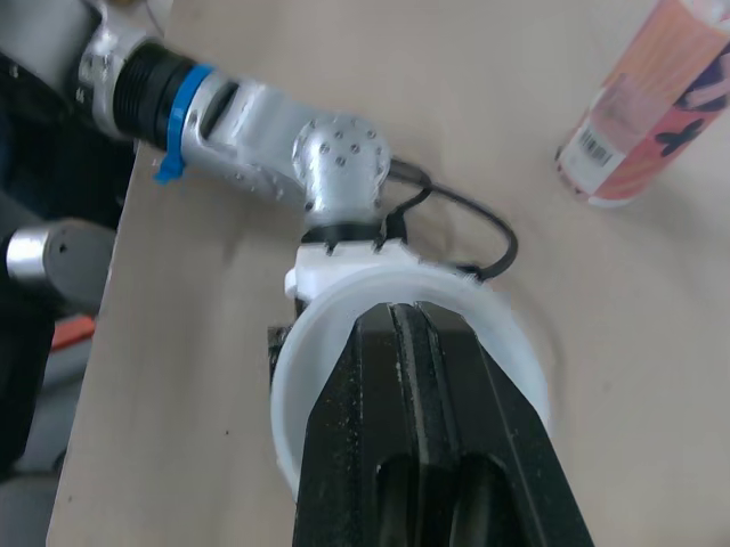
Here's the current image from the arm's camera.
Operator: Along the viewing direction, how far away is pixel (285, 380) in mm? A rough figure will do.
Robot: 100 mm
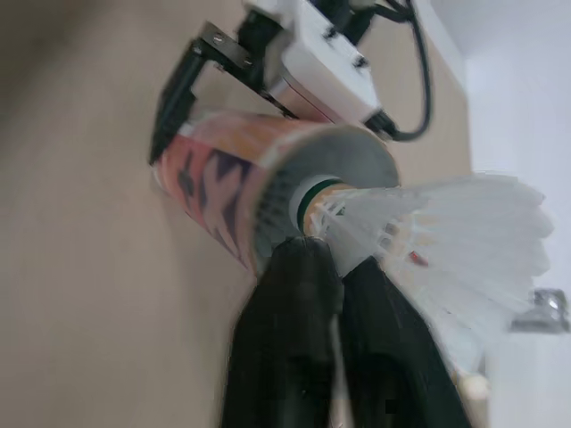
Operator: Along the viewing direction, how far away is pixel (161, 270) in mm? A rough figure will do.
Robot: 223 mm
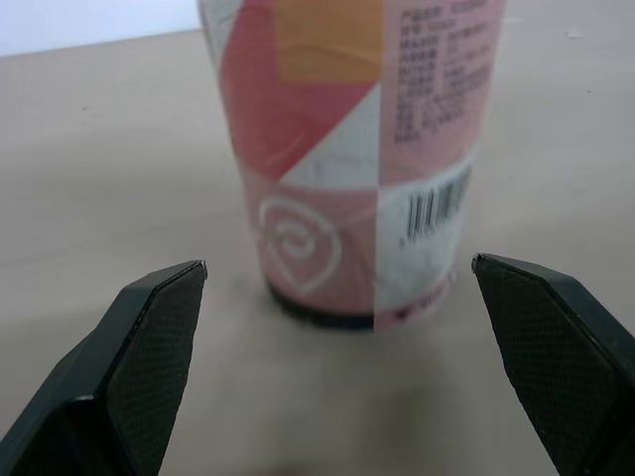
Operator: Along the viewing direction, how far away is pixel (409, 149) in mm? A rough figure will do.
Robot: 93 mm
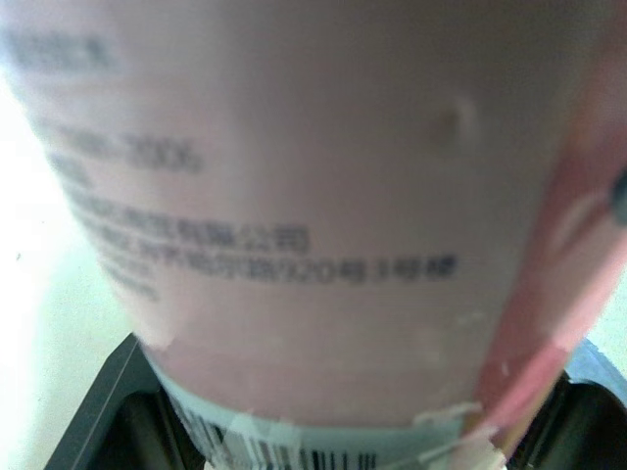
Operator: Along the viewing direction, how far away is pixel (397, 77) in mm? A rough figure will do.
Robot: 39 mm
